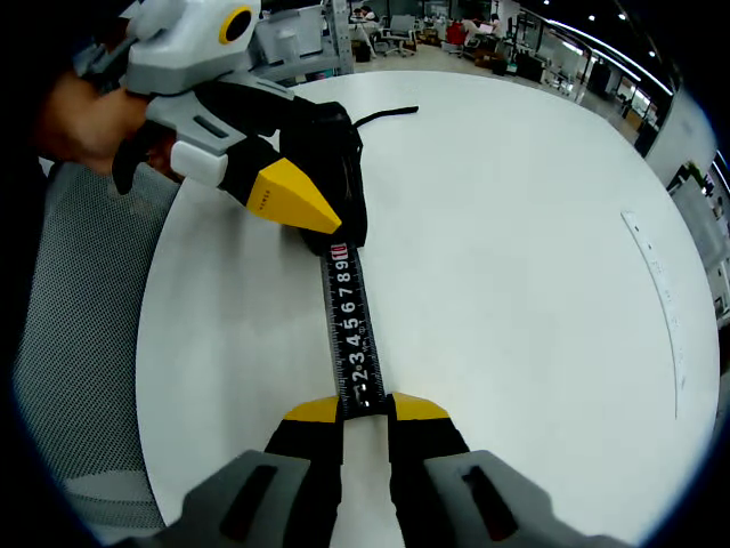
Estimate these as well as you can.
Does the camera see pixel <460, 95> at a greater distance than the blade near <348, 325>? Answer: Yep
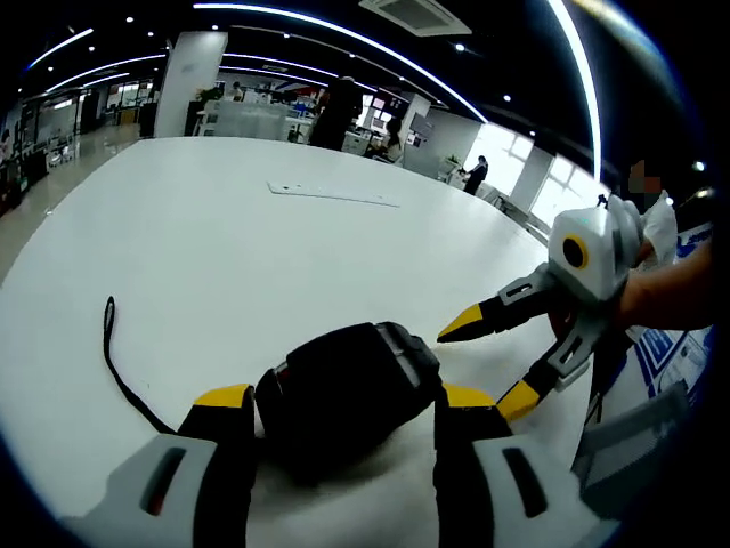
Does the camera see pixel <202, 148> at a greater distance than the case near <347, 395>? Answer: Yep
